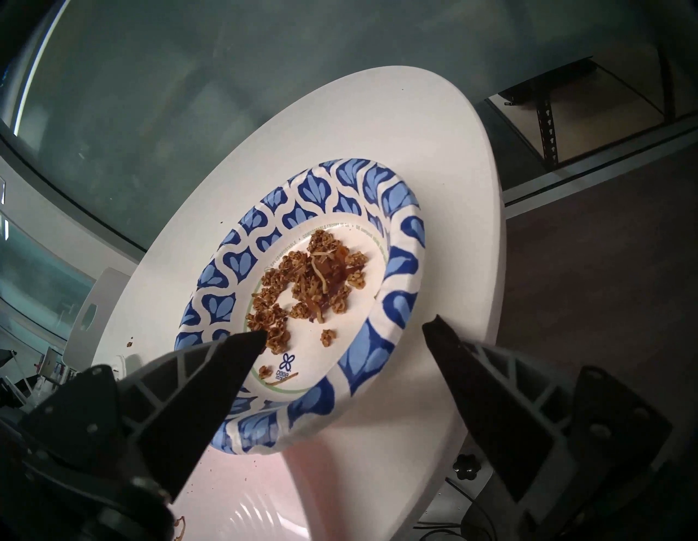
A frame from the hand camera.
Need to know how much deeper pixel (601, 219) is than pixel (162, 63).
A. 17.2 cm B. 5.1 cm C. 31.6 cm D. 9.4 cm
D

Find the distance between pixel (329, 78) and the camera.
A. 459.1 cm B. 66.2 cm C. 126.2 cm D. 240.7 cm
B

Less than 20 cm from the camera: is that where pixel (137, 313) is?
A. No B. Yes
A

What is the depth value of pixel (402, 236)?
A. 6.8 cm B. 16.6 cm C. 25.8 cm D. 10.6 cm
D

